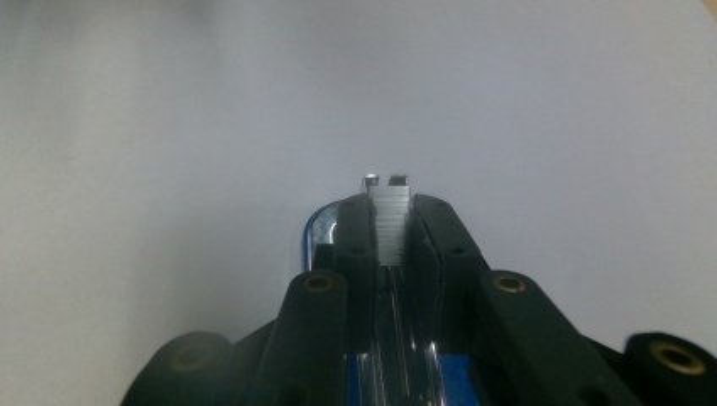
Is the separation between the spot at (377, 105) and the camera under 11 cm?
No
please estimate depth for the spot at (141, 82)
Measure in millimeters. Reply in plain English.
The estimated depth of the spot at (141, 82) from the camera is 186 mm.
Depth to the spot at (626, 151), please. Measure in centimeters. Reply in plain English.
Measured from the camera, the spot at (626, 151) is 18.1 cm away.
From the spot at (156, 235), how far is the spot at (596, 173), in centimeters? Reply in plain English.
The estimated distance from the spot at (596, 173) to the spot at (156, 235) is 19.9 cm.
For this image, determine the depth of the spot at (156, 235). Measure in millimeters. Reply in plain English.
Relative to the camera, the spot at (156, 235) sits at a depth of 149 mm.
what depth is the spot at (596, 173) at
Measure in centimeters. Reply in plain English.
From the viewpoint of this photo, the spot at (596, 173) is 17.4 cm away.
